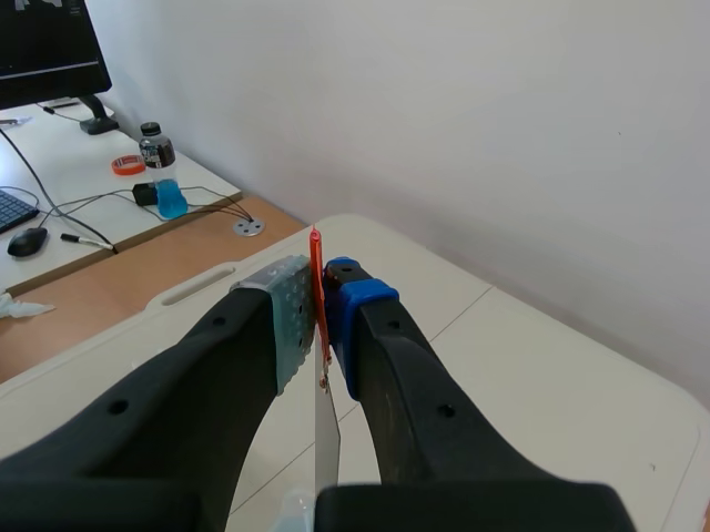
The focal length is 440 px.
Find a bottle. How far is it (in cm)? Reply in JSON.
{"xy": [156, 146], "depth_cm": 94.8}
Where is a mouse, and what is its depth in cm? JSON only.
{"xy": [28, 241], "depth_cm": 93.7}
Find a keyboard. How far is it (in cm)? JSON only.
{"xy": [26, 211], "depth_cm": 103.7}
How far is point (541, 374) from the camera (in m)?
0.459
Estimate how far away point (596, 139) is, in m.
0.522
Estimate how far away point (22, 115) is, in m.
1.542
